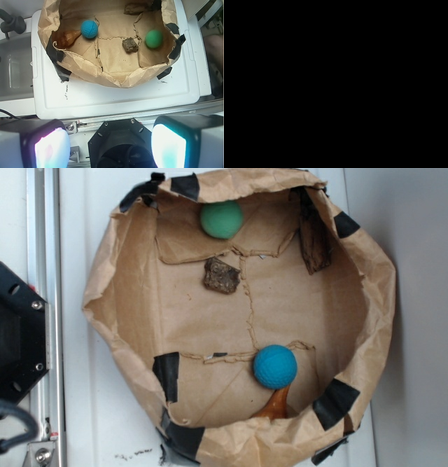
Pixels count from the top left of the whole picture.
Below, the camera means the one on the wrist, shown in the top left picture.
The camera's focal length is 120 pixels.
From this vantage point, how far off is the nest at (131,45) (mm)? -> 265
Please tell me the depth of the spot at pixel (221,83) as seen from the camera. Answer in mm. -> 278
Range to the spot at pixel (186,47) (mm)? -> 283
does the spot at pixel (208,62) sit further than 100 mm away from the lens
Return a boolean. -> True
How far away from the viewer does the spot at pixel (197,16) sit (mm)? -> 290
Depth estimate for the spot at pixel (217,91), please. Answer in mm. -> 276
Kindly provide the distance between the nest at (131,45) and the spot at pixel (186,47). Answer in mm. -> 149
